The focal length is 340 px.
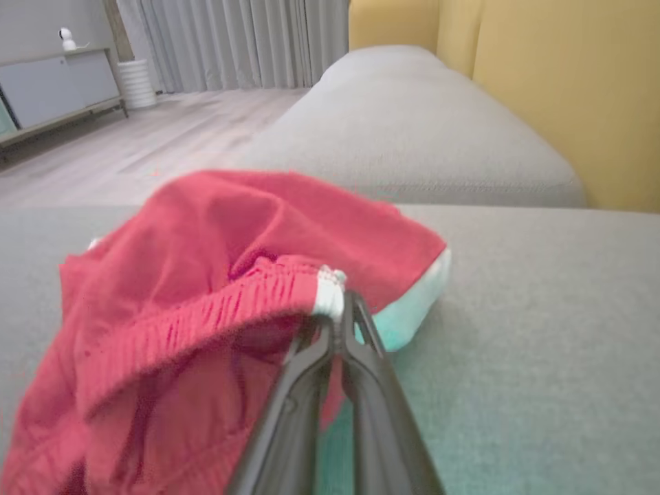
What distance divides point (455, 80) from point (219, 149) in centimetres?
127.9

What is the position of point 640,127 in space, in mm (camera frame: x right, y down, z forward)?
(397, -154, 426)

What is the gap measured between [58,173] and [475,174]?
202.5cm

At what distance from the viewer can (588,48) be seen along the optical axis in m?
0.542

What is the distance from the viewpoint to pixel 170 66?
354.5cm

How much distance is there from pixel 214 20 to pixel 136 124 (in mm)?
1510

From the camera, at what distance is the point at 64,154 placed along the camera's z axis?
6.537ft

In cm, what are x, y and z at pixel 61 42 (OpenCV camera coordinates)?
(-185.2, -141.8, 236.9)

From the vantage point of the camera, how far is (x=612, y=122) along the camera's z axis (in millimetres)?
472

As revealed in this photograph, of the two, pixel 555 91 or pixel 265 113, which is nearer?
pixel 555 91

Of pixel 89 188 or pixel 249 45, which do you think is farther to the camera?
pixel 249 45

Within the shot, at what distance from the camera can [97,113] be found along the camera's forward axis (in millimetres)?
2897

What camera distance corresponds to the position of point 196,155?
5.889 feet

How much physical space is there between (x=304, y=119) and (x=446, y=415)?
2.134ft

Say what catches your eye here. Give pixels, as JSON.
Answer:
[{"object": "waistband", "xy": [201, 309]}]

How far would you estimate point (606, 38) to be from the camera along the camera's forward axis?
0.496 m

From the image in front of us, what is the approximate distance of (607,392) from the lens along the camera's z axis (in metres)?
0.145

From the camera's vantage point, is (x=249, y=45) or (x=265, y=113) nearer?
(x=265, y=113)
